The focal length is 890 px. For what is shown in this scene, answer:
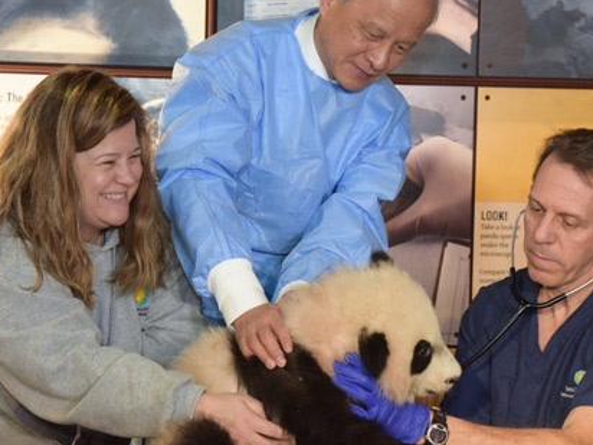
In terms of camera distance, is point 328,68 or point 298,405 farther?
point 328,68

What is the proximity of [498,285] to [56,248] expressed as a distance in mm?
1095

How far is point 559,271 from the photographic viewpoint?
2.02 m

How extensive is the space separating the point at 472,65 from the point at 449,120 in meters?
0.21

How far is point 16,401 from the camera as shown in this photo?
1.88 m

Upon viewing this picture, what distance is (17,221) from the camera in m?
1.84

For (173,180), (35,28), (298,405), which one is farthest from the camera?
(35,28)

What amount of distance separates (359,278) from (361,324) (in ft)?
0.39

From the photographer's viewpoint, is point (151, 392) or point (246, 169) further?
point (246, 169)

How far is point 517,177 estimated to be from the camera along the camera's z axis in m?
3.18

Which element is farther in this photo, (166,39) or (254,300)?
(166,39)

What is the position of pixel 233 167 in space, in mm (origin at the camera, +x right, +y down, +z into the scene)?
(-141, -123, 2006)

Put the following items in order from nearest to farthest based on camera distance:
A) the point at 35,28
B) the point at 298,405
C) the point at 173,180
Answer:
the point at 298,405
the point at 173,180
the point at 35,28

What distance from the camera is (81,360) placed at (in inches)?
64.0

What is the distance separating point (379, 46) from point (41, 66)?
1.57 m

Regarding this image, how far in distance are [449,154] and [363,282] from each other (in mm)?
1589

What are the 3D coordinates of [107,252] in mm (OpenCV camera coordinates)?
(-440, 70, 2079)

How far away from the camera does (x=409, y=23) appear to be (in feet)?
6.23

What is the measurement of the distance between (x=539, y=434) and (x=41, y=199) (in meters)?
1.10

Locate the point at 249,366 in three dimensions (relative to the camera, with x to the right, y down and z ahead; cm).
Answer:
(-8, 26, 160)

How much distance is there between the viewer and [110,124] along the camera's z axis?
1.94 meters

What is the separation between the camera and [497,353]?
2127 mm

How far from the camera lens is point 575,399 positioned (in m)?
1.79
